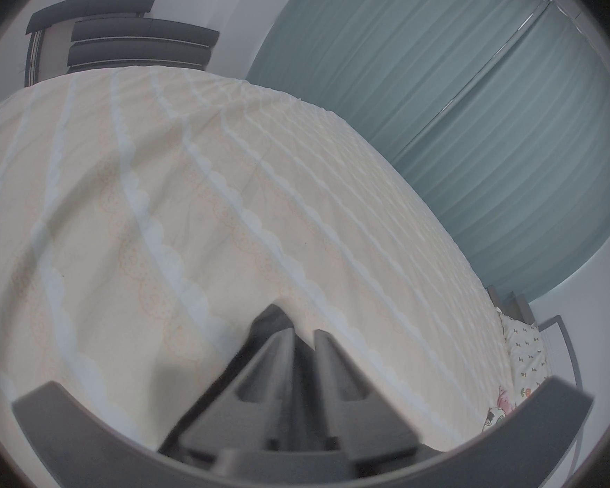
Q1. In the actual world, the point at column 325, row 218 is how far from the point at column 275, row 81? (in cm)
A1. 187.4 centimeters.

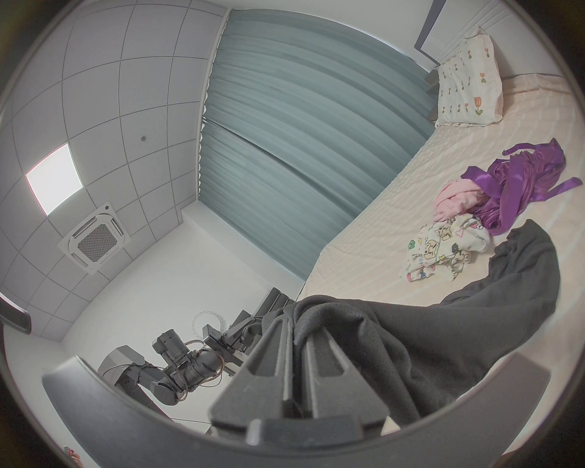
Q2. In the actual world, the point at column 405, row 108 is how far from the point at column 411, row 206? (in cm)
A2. 108.1 centimeters.

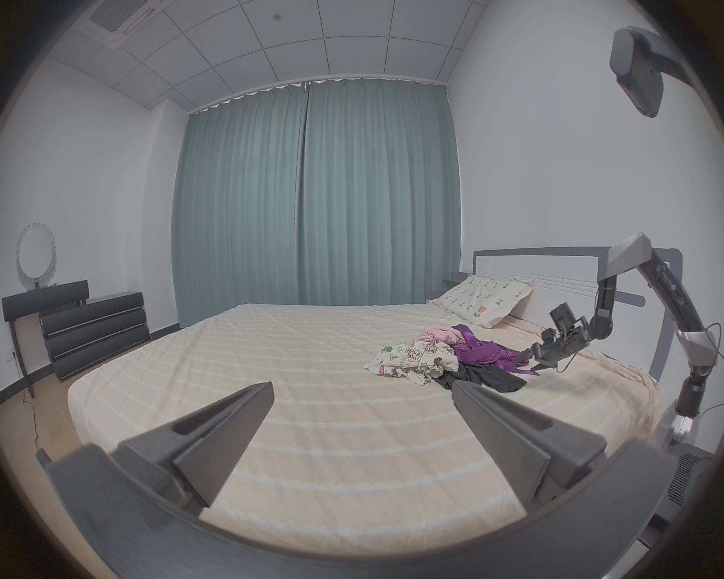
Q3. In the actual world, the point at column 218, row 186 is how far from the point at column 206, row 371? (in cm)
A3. 214.7 centimeters.

